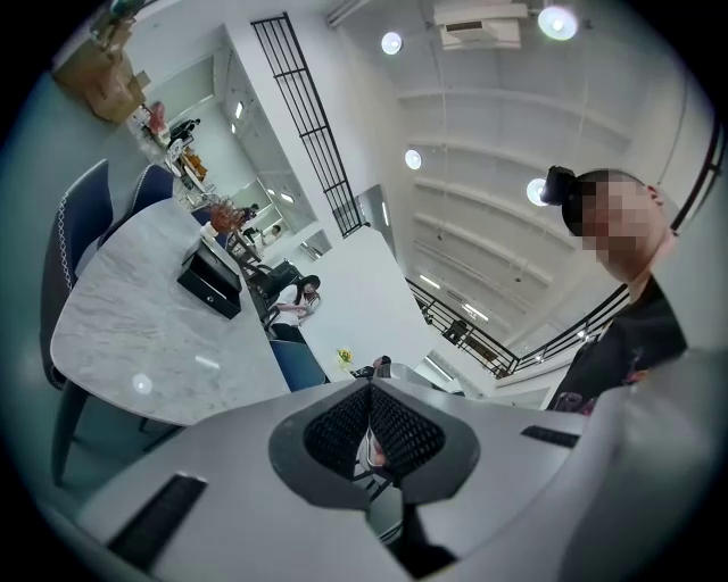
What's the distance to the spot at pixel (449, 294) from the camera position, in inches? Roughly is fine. 261 in
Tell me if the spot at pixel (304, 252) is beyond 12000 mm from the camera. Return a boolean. False
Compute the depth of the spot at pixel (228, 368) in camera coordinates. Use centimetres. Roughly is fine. 35 cm
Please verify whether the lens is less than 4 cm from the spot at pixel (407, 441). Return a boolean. False
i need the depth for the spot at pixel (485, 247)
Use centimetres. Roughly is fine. 447 cm
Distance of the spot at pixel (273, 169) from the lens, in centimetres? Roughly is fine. 365 cm
